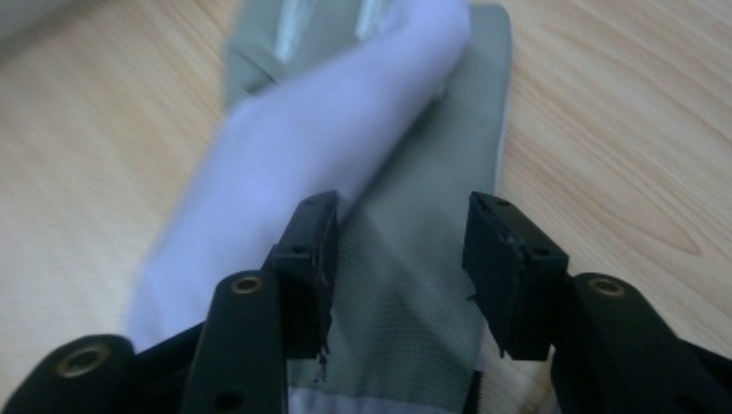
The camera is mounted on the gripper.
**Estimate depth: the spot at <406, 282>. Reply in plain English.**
The spot at <406, 282> sits 0.109 meters from the camera.

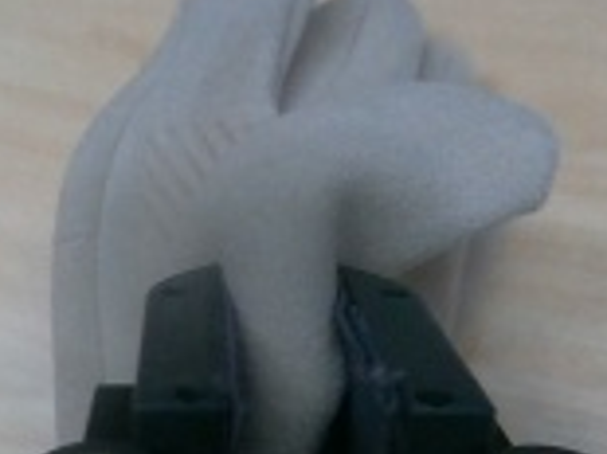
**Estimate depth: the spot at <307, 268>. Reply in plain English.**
The spot at <307, 268> sits 0.119 meters from the camera.

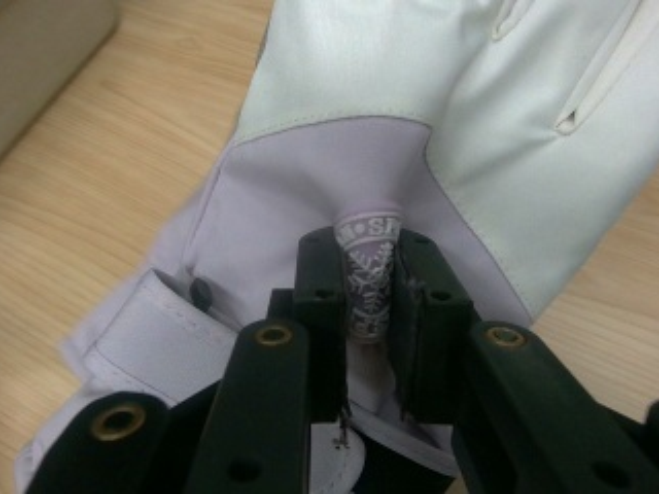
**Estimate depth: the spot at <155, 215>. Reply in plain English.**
The spot at <155, 215> sits 0.272 meters from the camera.

